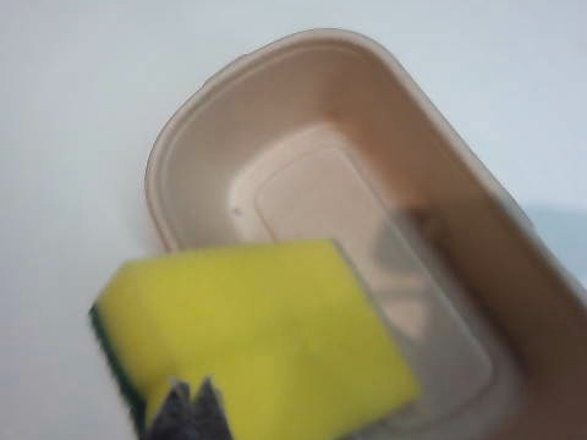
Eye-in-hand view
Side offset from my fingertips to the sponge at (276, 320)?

Right by 0.7 inches.

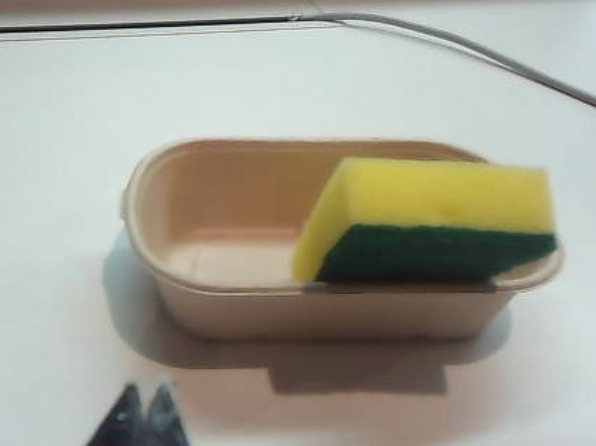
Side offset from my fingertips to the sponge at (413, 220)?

Right by 2.9 inches.

